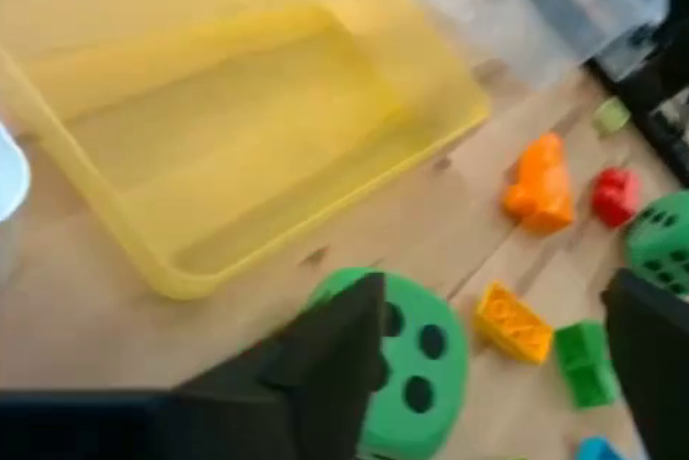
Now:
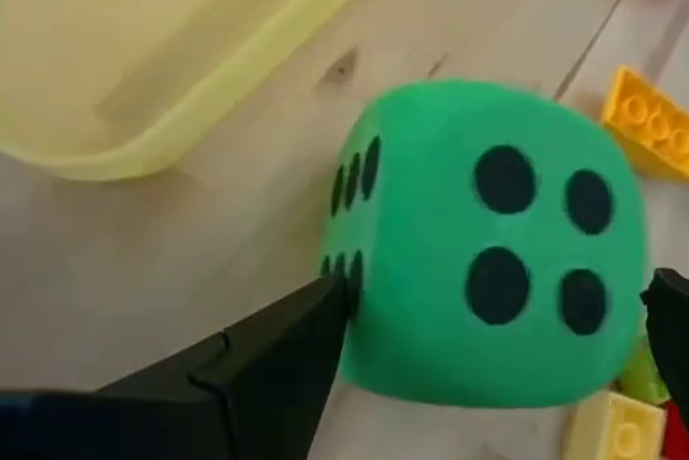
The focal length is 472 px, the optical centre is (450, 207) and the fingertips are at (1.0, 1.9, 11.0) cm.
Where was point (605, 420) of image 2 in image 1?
out of view
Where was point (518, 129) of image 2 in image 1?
[399, 296]
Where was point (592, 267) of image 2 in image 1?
[429, 377]
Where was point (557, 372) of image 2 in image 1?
[400, 429]
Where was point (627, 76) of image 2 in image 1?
[496, 286]
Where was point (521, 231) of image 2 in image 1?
[390, 348]
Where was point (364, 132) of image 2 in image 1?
[322, 289]
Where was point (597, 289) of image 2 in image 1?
[430, 390]
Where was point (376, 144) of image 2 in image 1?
[328, 293]
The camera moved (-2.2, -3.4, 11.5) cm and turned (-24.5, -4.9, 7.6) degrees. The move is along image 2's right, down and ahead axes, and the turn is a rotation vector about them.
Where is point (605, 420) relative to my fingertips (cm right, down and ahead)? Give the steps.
Match in image 1: out of view, so can't triangulate
Depth ≈ 18.8 cm
Right of the camera = (x − centre x) × depth ÷ focal length = (605 − 450) × 18.8 ÷ 472 = 6.2 cm
Down from the camera = (y − centre y) × depth ÷ focal length = (420 − 207) × 18.8 ÷ 472 = 8.5 cm
Offset = (right, down, depth) − fingertips = (6.2, 8.5, 18.8) − (1.0, 1.9, 11.0) = (5.2, 6.6, 7.8) cm
Between the fingers? no
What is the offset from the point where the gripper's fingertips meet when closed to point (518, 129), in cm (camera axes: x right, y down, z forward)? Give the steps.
Match in image 1: (399, 296)
Lens distortion: small
Without the rotation = (399, 296) rotated by (24.5, 4.9, -7.6) degrees = (438, 95)
Shift in x = 438 − 518 = -80 px
Pixels from centre = 438 − 450 = -12 px
Depth = (focal length × move right − pixels from centre × move ahead) ÷ shift = (472 × (-2.2) − (-12) × 11.5) ÷ (-80) = (-1038.4 − (-138)) ÷ (-80) = -900.4 ÷ (-80) = 11.3 cm
Right of the camera = (x − centre x) × depth ÷ focal length = (518 − 450) × 11.3 ÷ 472 = 1.6 cm
Down from the camera = (y − centre y) × depth ÷ focal length = (129 − 207) × 11.3 ÷ 472 = -1.9 cm
Offset = (right, down, depth) − fingertips = (1.6, -1.9, 11.3) − (1.0, 1.9, 11.0) = (0.6, -3.8, 0.3) cm
Between the fingers? no
